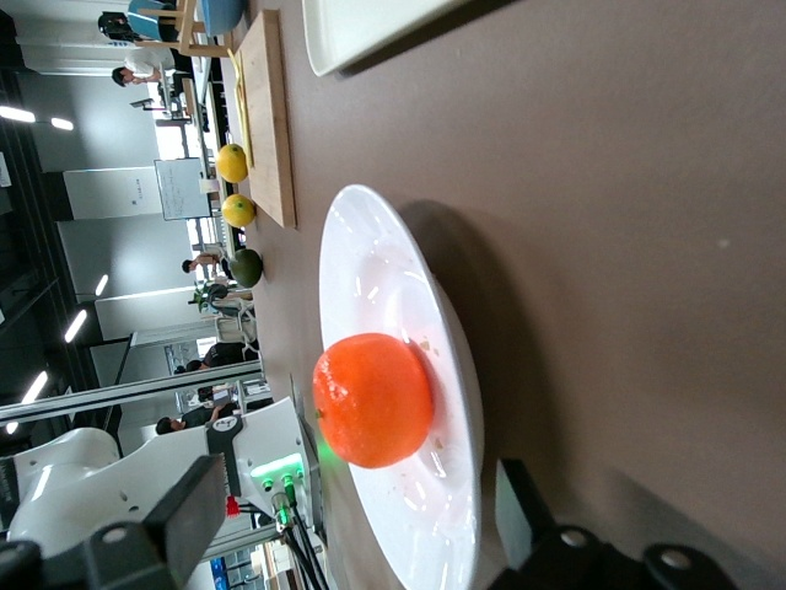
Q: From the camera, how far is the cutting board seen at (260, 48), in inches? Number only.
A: 21.6
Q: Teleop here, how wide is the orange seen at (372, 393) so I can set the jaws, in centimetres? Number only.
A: 6.0
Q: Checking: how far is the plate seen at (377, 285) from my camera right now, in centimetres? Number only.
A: 29.0
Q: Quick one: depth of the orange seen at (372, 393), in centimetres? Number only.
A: 23.2
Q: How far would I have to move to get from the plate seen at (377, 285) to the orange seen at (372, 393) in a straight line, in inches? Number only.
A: 3.1
